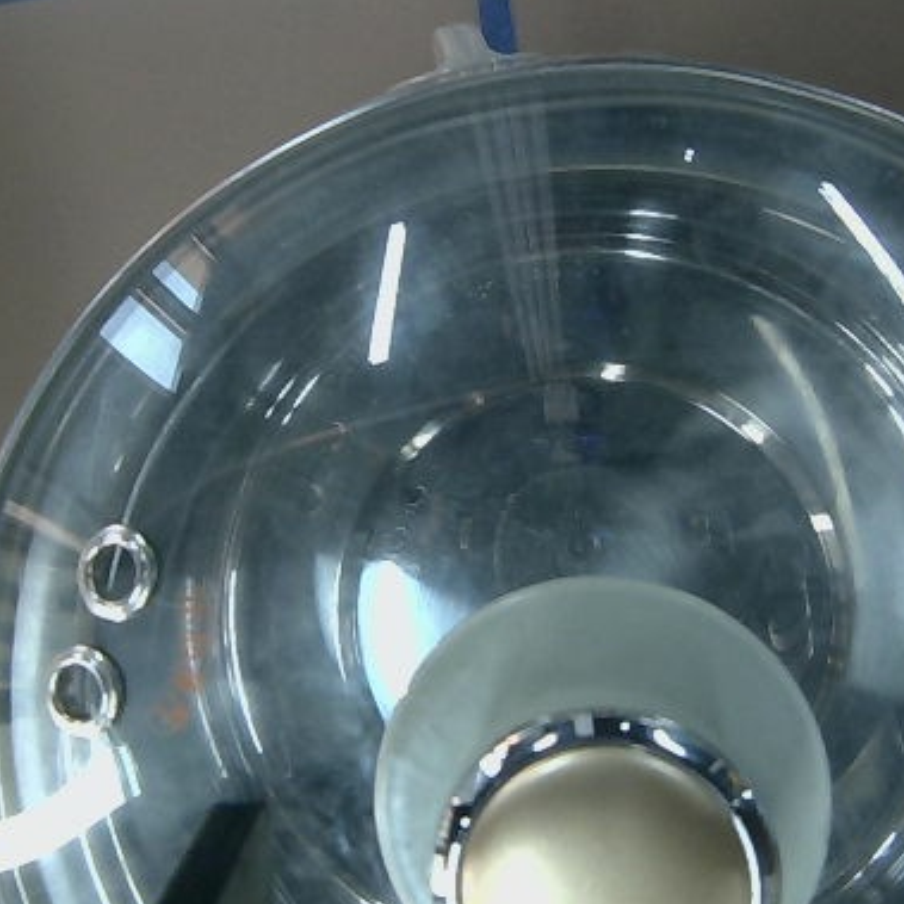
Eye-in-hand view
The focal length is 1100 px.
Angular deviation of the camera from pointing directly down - 8°
